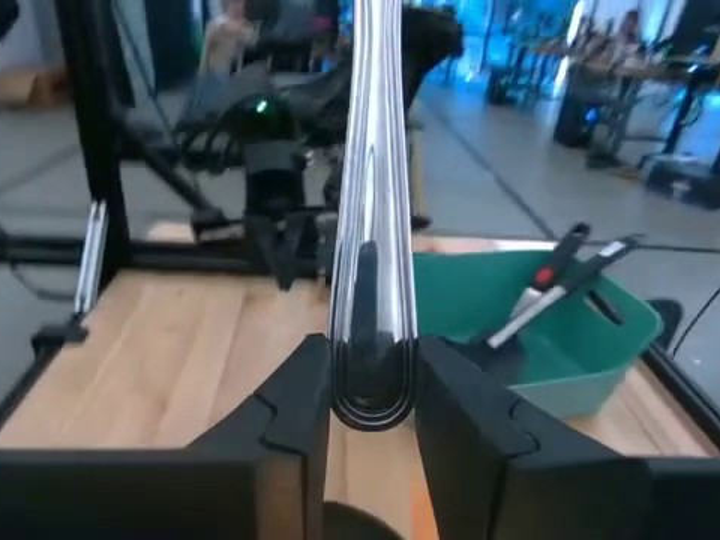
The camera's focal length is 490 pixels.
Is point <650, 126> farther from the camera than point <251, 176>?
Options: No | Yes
Yes
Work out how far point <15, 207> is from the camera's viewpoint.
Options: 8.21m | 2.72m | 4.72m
2.72m
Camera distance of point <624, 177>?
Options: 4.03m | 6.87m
4.03m
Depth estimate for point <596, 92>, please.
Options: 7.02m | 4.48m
4.48m
